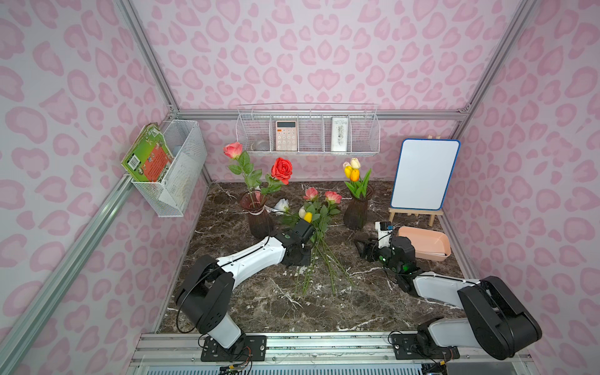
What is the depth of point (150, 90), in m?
0.835
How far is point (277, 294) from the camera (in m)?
0.863
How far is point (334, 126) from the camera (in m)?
0.938
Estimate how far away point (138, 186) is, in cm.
70.5
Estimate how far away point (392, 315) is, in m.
0.815
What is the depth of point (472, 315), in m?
0.458
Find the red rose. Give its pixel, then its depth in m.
(282, 169), 0.738 m
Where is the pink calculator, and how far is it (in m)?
(287, 132), 0.954 m
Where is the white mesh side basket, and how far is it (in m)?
(170, 197), 0.740 m
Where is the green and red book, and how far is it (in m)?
(148, 159), 0.729 m
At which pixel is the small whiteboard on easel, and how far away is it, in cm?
(421, 186), 96.1 cm
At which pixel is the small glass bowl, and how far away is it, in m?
(260, 146), 0.940 m
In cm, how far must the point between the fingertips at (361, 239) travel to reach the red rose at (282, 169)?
41.3
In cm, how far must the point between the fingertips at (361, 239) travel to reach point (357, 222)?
11.2
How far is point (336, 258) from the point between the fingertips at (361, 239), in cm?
13.6
